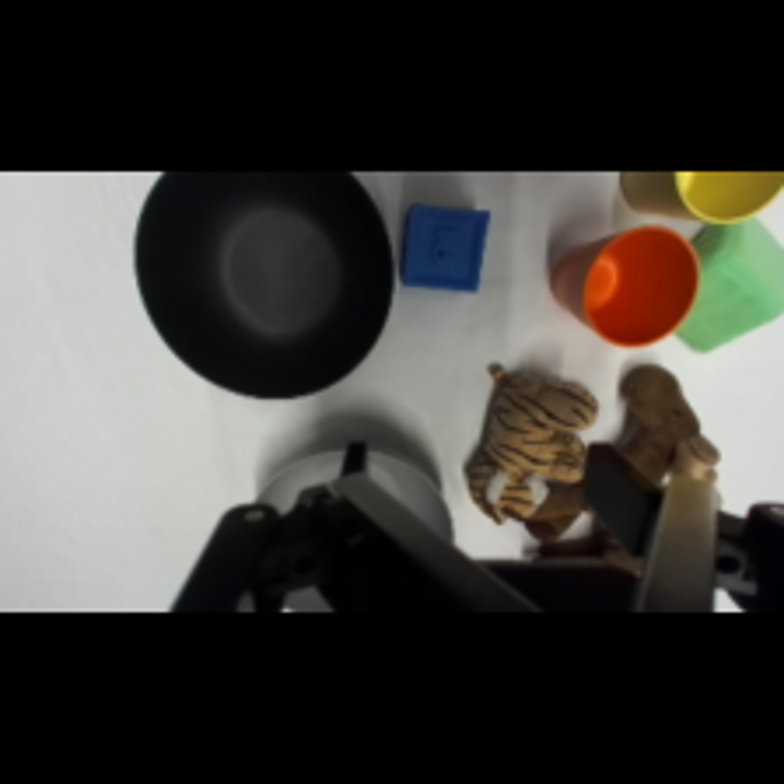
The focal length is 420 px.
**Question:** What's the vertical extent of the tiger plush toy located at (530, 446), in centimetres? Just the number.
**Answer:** 7.3

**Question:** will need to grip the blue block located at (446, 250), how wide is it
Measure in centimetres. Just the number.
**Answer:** 5.5

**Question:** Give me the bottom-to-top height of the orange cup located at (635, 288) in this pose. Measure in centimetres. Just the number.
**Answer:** 7.9

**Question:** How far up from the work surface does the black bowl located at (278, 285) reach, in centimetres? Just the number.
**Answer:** 5.6

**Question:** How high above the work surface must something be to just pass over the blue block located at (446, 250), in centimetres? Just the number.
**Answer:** 5.0

